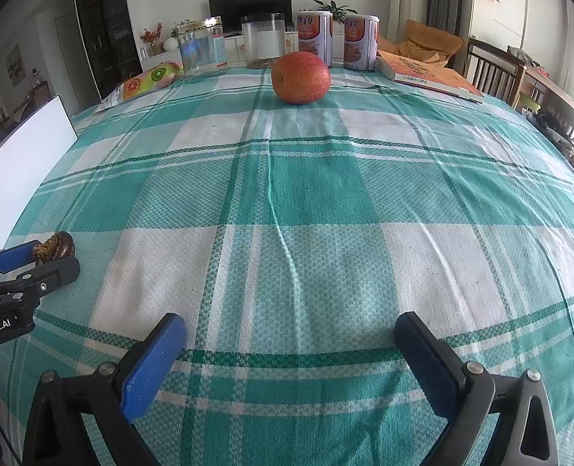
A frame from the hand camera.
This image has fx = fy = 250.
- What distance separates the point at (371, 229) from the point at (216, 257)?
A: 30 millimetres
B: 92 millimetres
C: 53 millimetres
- B
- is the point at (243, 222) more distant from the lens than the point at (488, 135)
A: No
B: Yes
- A
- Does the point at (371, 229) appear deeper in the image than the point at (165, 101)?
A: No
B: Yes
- A
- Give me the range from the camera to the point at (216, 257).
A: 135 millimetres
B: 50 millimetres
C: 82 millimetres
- A
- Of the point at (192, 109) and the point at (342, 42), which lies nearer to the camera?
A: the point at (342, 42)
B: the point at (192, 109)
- B
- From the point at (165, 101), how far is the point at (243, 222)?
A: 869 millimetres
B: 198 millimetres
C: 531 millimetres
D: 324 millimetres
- D
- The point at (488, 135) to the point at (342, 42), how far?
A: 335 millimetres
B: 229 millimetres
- A
